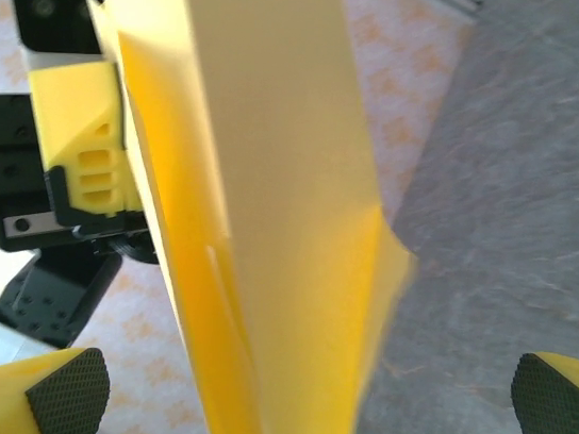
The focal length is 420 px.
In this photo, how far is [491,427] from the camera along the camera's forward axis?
355mm

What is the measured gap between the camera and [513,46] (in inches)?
20.85

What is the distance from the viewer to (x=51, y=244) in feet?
0.638

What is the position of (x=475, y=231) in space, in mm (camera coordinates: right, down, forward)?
(217, 17, 474)

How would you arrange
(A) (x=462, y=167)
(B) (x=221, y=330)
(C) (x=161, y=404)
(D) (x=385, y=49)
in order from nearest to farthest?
(B) (x=221, y=330) → (A) (x=462, y=167) → (D) (x=385, y=49) → (C) (x=161, y=404)

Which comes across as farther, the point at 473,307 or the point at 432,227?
the point at 432,227

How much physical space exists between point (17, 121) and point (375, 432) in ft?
1.724

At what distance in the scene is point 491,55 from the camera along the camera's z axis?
0.578 meters

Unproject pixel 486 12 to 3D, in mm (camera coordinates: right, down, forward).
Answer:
(315, -327, 640)

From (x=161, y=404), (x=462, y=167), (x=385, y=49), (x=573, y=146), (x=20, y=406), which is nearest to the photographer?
(x=20, y=406)

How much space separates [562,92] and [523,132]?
56mm

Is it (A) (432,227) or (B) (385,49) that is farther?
(B) (385,49)

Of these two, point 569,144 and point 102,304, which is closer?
point 569,144

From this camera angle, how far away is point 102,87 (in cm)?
13.0

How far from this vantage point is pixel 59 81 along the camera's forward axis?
0.135m

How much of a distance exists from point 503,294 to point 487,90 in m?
0.302

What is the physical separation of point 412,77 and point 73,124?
0.705m

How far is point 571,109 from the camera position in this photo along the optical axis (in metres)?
0.392

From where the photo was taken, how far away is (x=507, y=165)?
18.09 inches

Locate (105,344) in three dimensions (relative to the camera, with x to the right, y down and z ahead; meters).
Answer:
(-0.323, 0.224, 0.749)

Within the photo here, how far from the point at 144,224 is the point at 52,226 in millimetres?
40

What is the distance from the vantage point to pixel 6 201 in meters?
0.187

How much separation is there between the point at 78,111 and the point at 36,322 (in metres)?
0.218
